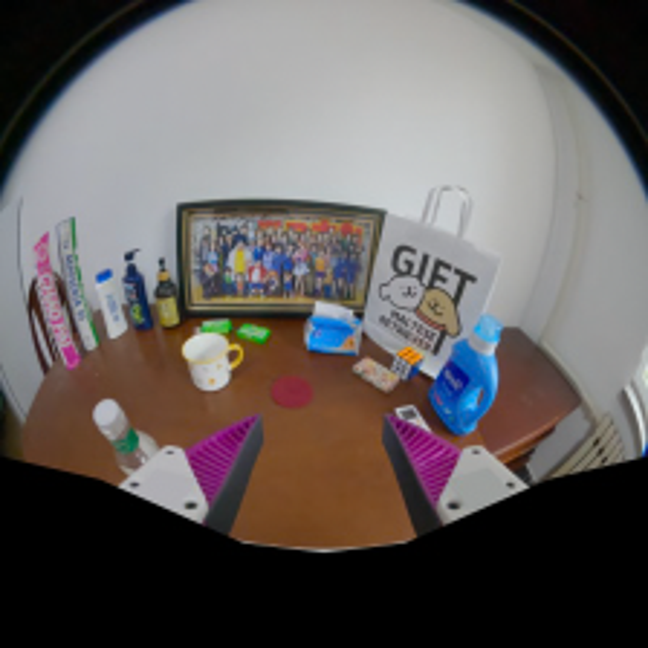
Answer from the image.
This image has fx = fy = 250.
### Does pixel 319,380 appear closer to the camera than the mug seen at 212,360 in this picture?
No

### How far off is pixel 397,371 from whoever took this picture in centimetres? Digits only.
59

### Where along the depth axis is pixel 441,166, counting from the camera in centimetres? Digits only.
67

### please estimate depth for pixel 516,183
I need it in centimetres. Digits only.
71

